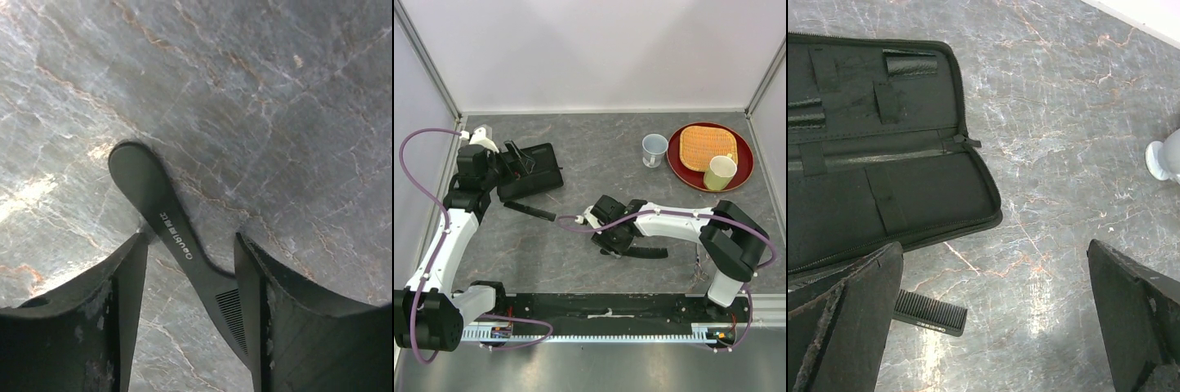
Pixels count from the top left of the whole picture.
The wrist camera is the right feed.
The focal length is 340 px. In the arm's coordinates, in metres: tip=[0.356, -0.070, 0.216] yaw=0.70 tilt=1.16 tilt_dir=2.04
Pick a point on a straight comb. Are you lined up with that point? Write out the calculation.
Straight comb: pixel (932, 312)
Going straight down, the gripper lands at: (899, 269)
Offset right in the picture ≈ 0.034 m
Offset up in the picture ≈ -0.042 m
Picture right, in the arm's axes = (cos(yaw), sin(yaw)) = (cos(0.70), sin(0.70)) = (0.765, 0.644)
Picture up, in the arm's axes = (-sin(yaw), cos(yaw)) = (-0.644, 0.765)
Move = offset right × picture right + offset up × picture up = 0.034 × (0.765, 0.644) + (-0.042) × (-0.644, 0.765) = (0.053, -0.010) m
New position = tip + move = (0.356, -0.070) + (0.053, -0.010) = (0.409, -0.080) m
Length of the move = √(0.053² + (-0.010)²) = 0.054 m
Lined up (within 0.02 m)? 0.054 ≥ 0.02, so no
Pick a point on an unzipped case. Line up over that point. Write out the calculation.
Unzipped case: pixel (848, 155)
Going straight down, the gripper lands at: (899, 269)
Offset right in the picture ≈ -0.056 m
Offset up in the picture ≈ 0.102 m
Picture right, in the arm's axes = (cos(yaw), sin(yaw)) = (cos(0.70), sin(0.70)) = (0.765, 0.644)
Picture up, in the arm's axes = (-sin(yaw), cos(yaw)) = (-0.644, 0.765)
Move = offset right × picture right + offset up × picture up = -0.056 × (0.765, 0.644) + 0.102 × (-0.644, 0.765) = (-0.109, 0.042) m
New position = tip + move = (0.356, -0.070) + (-0.109, 0.042) = (0.247, -0.028) m
Length of the move = √((-0.109)² + 0.042²) = 0.117 m
Lined up already (within 0.02 m)? 0.117 ≥ 0.02, so no
